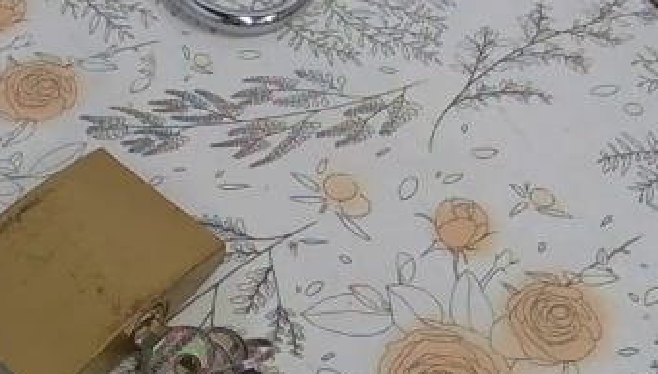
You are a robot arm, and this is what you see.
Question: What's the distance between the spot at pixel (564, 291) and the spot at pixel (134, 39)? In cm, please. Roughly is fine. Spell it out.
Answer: Sixteen centimetres

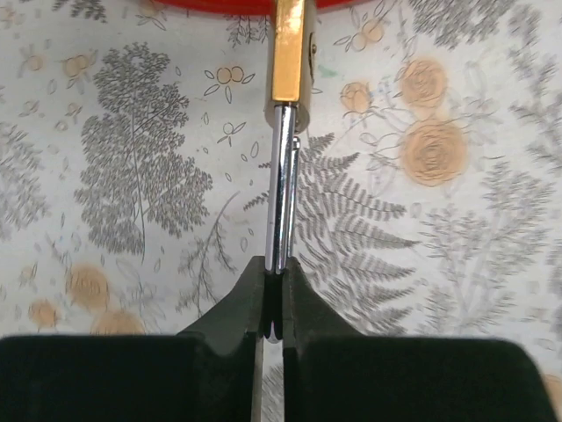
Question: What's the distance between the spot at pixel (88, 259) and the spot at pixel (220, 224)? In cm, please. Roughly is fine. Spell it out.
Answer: Nine centimetres

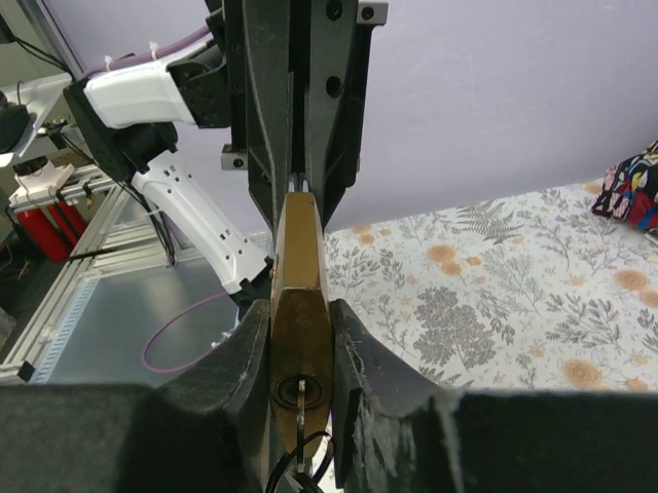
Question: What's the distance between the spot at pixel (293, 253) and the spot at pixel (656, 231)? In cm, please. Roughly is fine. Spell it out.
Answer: Seventy-four centimetres

